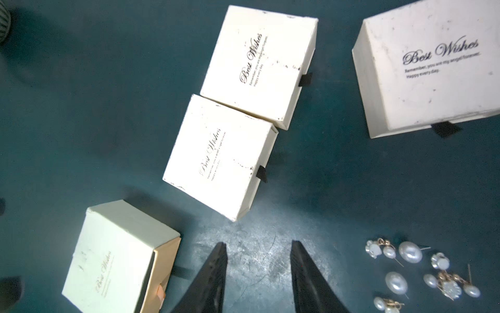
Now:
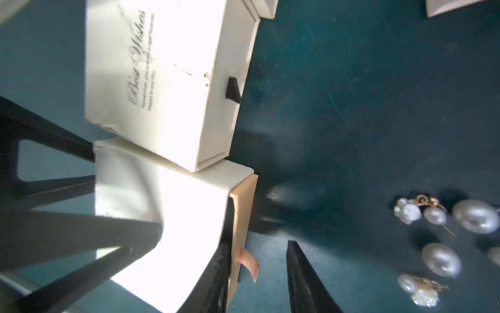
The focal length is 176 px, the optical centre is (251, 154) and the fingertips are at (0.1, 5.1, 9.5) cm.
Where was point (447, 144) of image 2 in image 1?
[390, 206]
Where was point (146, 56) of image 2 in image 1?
[216, 151]
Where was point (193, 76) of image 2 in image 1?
[244, 167]
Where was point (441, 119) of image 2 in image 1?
[385, 192]
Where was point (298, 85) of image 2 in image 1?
[303, 165]
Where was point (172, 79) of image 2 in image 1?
[229, 167]
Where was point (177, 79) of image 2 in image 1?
[233, 167]
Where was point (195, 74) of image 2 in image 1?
[245, 167]
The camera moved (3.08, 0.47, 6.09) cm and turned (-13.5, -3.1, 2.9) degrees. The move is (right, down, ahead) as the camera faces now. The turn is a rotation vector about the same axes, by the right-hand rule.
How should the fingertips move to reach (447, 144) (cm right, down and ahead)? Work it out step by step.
Match in image 1: (390, 206)
Lens distortion: small
Corrected for the turn = (390, 206) rotated by (13.5, 3.1, -2.9) degrees = (402, 157)
Disparity in x = 402 - 447 = -45 px
Pixels from centre = 402 - 251 = 151 px
Depth = (focal length × move right - pixels from centre × move ahead) / disparity = (176 × 3.08 - 151 × 6.09) / (-45) = (542.08 - 919.59) / (-45) = -377.51 / (-45) = 8.4 cm
Right of the camera ≈ 9.5 cm
Down from the camera ≈ -0.4 cm
Offset = (right, down, depth) - fingertips = (9.5, -0.4, 8.4) - (0.1, 5.1, 9.5) = (9.4, -5.5, -1.1) cm
Between the fingers? no
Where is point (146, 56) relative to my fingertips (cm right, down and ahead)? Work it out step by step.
Match in image 1: (216, 151)
Lens distortion: small
Corrected for the turn = (216, 151) rotated by (13.5, 3.1, -2.9) degrees = (224, 110)
Disparity in x = 224 - 146 = 78 px
Pixels from centre = 224 - 251 = -27 px
Depth = (focal length × move right - pixels from centre × move ahead) / disparity = (176 × 3.08 - (-27) × 6.09) / 78 = (542.08 - (-164.43)) / 78 = 706.51 / 78 = 9.1 cm
Right of the camera ≈ -5.4 cm
Down from the camera ≈ -4.7 cm
Offset = (right, down, depth) - fingertips = (-5.4, -4.7, 9.1) - (0.1, 5.1, 9.5) = (-5.5, -9.8, -0.4) cm
Between the fingers? no
